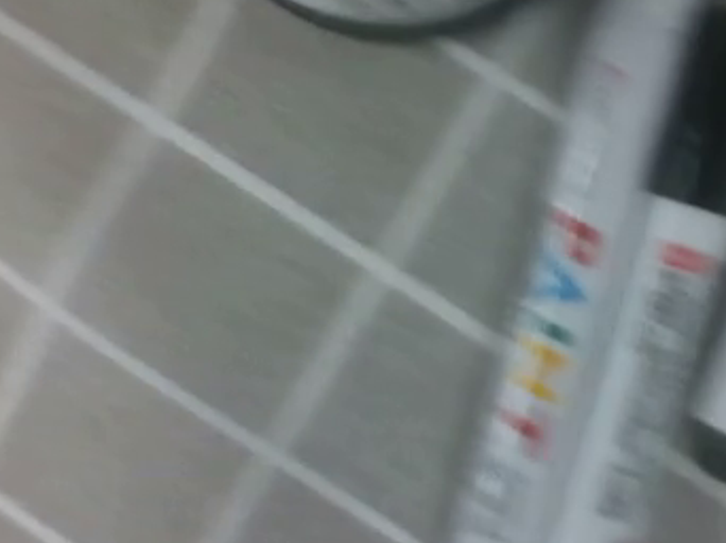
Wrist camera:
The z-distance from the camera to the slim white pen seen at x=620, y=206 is 21.2 cm.
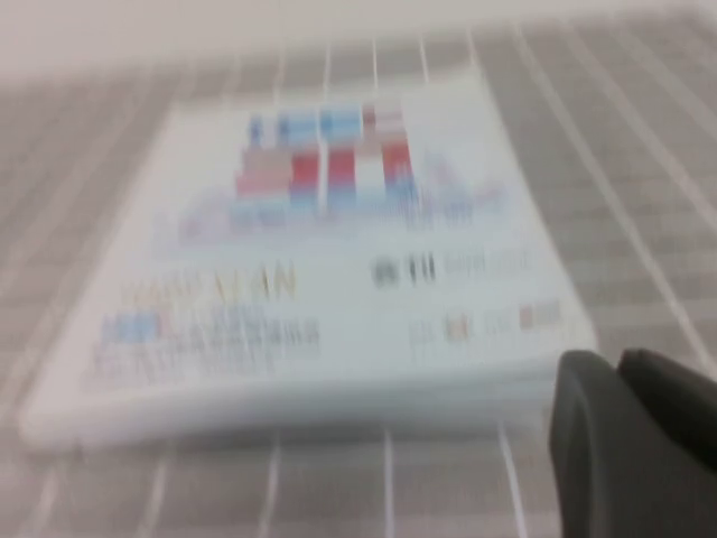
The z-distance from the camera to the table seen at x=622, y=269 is 36.9 cm.
